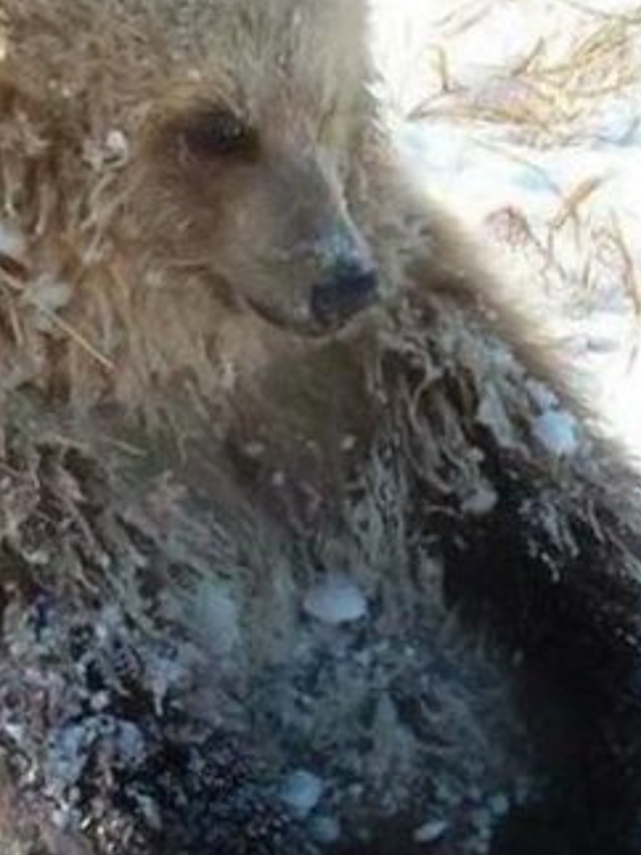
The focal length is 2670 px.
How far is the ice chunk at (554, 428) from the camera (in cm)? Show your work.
Opposite edges: (557, 408), (557, 455)
Real size ~ 6.4 cm
Size in the image = 455 - 408 = 47 px
Distance = focal length * real size / size in the image = 2670 * 6.4 / 47 = 363.6 cm
